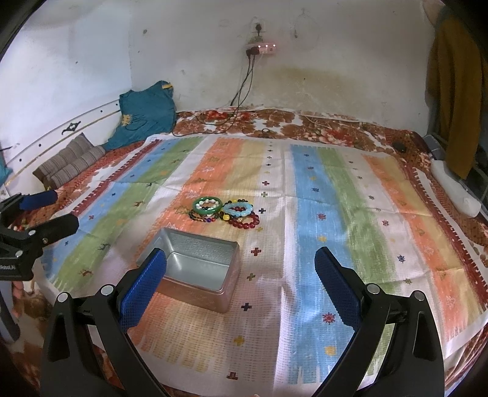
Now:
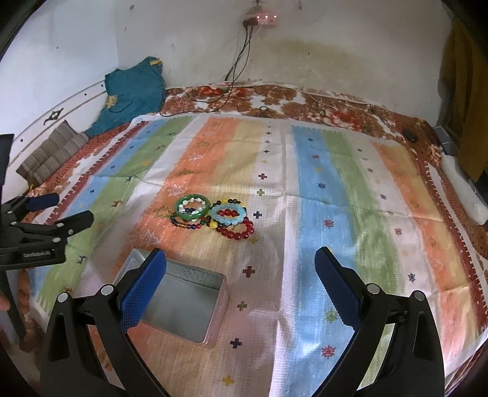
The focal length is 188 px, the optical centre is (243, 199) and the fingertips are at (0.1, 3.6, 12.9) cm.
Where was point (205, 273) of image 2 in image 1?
[220, 244]
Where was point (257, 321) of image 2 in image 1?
[264, 287]
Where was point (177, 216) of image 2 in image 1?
[194, 212]
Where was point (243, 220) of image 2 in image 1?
[250, 213]
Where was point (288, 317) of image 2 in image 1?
[290, 284]
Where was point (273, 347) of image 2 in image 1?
[278, 308]
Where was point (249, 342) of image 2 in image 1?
[257, 305]
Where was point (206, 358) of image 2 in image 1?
[219, 322]
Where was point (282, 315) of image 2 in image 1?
[285, 281]
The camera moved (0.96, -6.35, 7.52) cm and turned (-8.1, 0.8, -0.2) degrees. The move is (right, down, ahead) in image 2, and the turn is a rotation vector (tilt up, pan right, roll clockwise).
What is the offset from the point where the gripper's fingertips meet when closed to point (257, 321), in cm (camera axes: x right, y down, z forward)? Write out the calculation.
Match in image 1: (264, 287)
Lens distortion: too large to triangulate
Depth ~ 21.2 cm
Right of the camera ~ 1.9 cm
Down from the camera ~ 16.2 cm
From the fingertips = (right, down, depth) - fingertips = (1.9, 16.2, 21.2) - (0.1, 3.6, 12.9) = (1.8, 12.6, 8.3) cm
If I closed now, would that point be between the fingertips? no
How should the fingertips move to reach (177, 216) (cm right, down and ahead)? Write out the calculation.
Match in image 1: (194, 212)
Lens distortion: small
With the camera's turn undone = (194, 212) rotated by (8.1, -0.8, 0.2) degrees = (191, 185)
Parallax in y = 185 - 216 = -31 px
Pixels from centre = 185 - 199 = -14 px
Depth = (focal length * move down - pixels from centre * move ahead) / parallax = (188 * (-6.35) - (-14) * 7.52) / (-31) = (-1193.8 - (-105.28)) / (-31) = -1088.52 / (-31) = 35.1 cm
Right of the camera ~ -13.0 cm
Down from the camera ~ 3.2 cm
From the fingertips = (right, down, depth) - fingertips = (-13.0, 3.2, 35.1) - (0.1, 3.6, 12.9) = (-13.1, -0.4, 22.2) cm
If I closed now, would that point be between the fingertips? no
